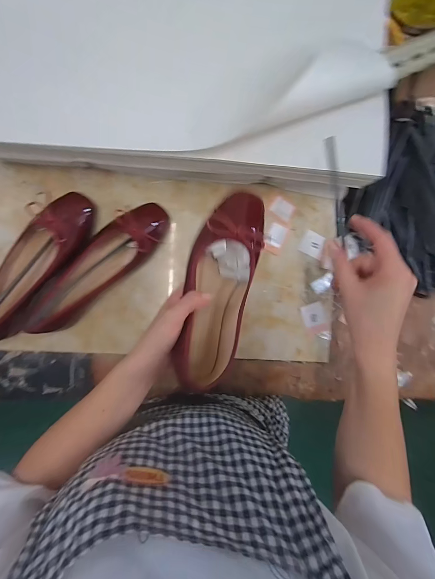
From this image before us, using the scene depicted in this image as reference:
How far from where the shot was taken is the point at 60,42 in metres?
0.34

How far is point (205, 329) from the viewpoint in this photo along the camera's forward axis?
1.111 ft

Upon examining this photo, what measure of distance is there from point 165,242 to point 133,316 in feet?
0.42

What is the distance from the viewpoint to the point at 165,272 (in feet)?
1.40

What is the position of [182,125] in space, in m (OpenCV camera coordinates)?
(-0.060, -0.276, 0.455)

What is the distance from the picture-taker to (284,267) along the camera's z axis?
46.2 centimetres

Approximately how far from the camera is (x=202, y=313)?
339mm

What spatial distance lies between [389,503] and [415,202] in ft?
1.40

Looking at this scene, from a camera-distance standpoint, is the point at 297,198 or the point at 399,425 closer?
the point at 399,425

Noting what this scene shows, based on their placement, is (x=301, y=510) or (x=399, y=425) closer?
(x=301, y=510)

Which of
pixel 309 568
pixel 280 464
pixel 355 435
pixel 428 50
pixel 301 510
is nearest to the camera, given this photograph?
pixel 309 568

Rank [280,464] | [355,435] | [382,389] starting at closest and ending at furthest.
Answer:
1. [280,464]
2. [382,389]
3. [355,435]

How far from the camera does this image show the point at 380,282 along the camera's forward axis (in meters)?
0.28

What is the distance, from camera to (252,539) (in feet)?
0.67

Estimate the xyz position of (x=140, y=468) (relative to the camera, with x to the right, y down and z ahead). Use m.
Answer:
(-0.070, 0.161, 0.246)

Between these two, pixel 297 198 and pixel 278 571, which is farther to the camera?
pixel 297 198

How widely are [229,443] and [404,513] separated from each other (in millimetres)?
185

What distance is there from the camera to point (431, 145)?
0.46m

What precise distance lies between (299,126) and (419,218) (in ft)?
0.85

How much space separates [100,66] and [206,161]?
20.8 cm

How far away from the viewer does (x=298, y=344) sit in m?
0.46

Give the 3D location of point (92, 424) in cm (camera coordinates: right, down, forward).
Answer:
(-14.3, 15.4, 30.9)
